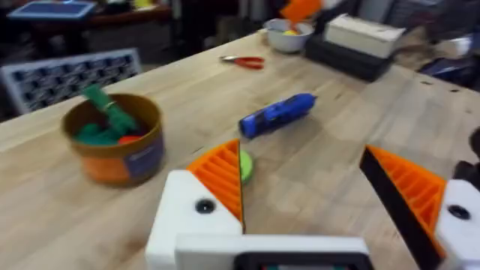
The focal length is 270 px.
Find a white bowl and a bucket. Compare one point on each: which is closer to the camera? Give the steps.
White bowl: at (287, 43), depth ≈ 85.0 cm
Bucket: at (121, 165), depth ≈ 38.7 cm
Compare the depths: 38.7 < 85.0
Closer: bucket
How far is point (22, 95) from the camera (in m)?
1.380
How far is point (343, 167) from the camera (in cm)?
50.3
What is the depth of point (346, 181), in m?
0.478
